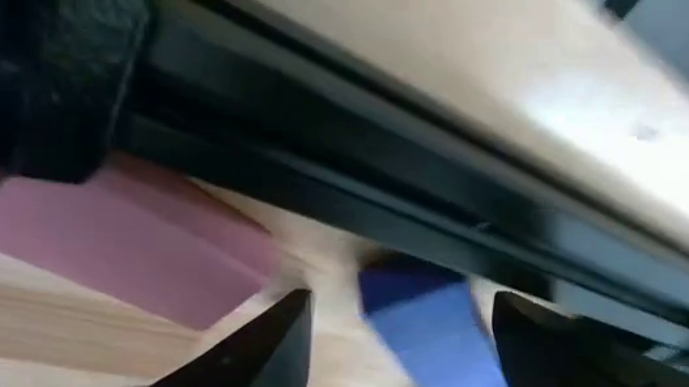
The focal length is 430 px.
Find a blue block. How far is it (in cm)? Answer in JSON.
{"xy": [420, 305], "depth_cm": 9.1}
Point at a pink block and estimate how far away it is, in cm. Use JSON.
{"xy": [132, 234], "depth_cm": 7.3}
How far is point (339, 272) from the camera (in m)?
0.104
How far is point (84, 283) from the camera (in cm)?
7.9
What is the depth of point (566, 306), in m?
0.093
